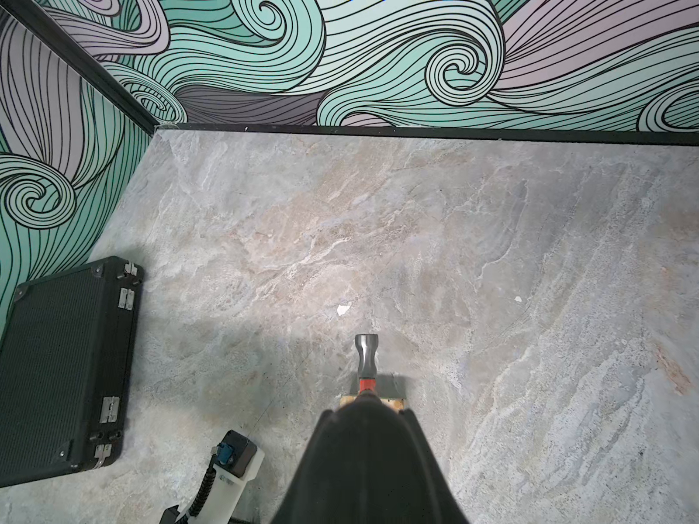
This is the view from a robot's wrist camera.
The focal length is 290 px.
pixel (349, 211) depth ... 50.8 cm
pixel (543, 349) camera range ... 36.6 cm
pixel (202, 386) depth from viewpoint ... 46.0 cm
